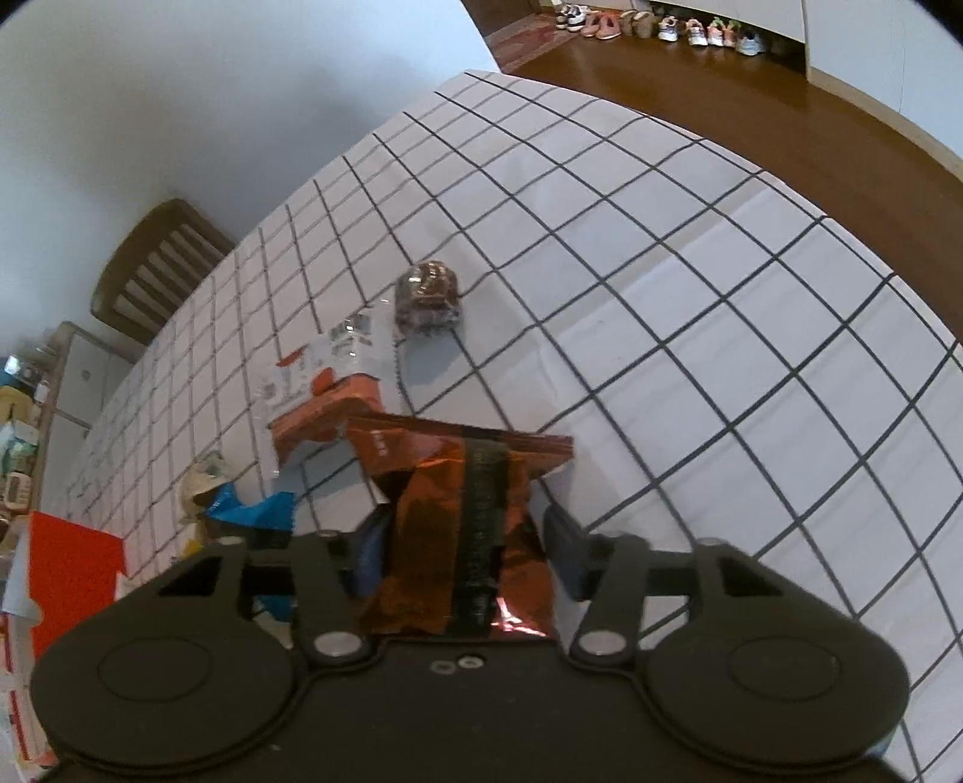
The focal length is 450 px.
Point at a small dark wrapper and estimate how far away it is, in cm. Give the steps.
Location: (426, 294)
Edge pixels: (395, 300), (458, 292)
Span in the image = √((458 - 395)² + (300 - 292)²) = 64 px
Actual span ≈ 3.2 cm
Depth = focal length × actual span / span in the image = 450 × 3.2 / 64 = 22.5 cm
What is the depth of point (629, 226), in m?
0.20
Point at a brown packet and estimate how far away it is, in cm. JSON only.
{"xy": [466, 569], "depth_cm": 11.5}
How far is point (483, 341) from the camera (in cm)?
21.4
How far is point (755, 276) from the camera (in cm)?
16.4
